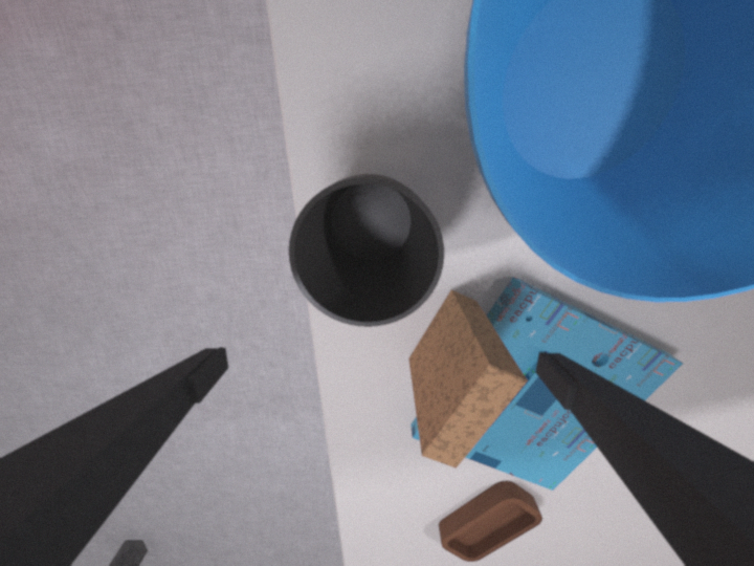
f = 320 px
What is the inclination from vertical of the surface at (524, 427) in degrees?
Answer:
90 degrees
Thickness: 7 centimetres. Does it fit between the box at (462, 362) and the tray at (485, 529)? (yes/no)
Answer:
Yes
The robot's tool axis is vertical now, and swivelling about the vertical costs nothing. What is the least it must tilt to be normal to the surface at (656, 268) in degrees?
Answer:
74 degrees
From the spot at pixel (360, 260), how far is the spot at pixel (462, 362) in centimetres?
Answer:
8 centimetres
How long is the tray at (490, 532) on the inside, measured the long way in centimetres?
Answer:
8 centimetres
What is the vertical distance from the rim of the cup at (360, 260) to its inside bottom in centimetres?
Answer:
7 centimetres
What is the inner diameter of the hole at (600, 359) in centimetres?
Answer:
1 centimetre
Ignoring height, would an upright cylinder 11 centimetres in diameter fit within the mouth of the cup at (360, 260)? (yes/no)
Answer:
No
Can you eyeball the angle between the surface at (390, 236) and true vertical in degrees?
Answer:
90 degrees
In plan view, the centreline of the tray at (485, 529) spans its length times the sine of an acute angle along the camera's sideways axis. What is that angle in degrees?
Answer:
40 degrees
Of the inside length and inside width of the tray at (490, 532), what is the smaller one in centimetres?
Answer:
4 centimetres
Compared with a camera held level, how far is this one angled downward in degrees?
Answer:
68 degrees
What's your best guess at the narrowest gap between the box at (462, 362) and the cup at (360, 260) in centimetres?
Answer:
4 centimetres
